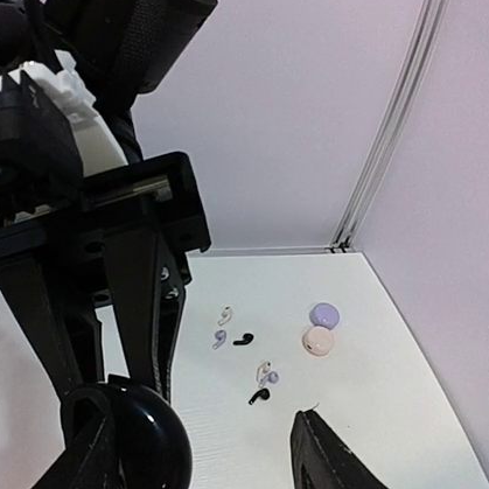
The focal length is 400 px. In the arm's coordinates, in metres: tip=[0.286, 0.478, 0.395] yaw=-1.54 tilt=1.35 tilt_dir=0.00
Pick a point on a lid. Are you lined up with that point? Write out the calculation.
Lid: at (149, 444)
Where the gripper would land if it went straight down: below the image
Gap right in the image ~ -0.013 m
Gap up in the image ~ -0.003 m
Image right, in the arm's axes = (cos(yaw), sin(yaw)) = (cos(-1.54), sin(-1.54)) = (0.031, -1.000)
Image up, in the arm's axes = (-sin(yaw), cos(yaw)) = (1.000, 0.031)
Move = gap right * image right + gap up * image up = -0.013 * (0.031, -1.000) + (-0.003) * (1.000, 0.031) = (-0.003, 0.013) m
New position = tip + move = (0.286, 0.478) + (-0.003, 0.013) = (0.283, 0.491) m
Length of the move = sqrt((-0.003)**2 + 0.013**2) = 0.013 m
Lined up (within 0.02 m)? 0.013 < 0.02, so yes
